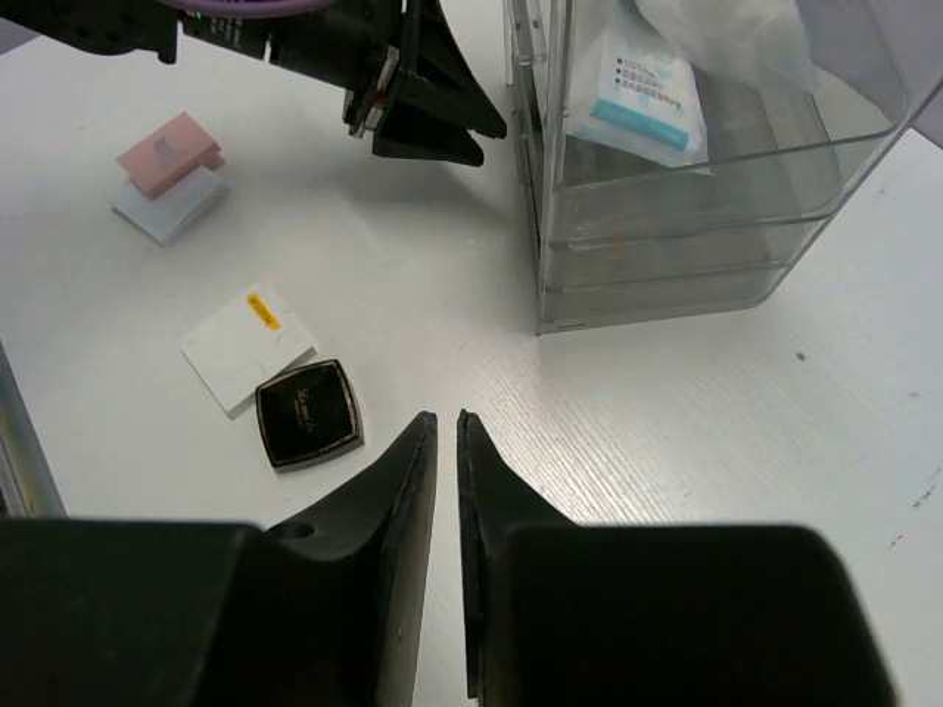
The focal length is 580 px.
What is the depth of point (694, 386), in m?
0.397
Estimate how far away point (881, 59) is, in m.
0.235
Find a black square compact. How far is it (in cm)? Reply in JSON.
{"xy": [308, 414], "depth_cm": 39.2}
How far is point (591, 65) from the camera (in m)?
0.289
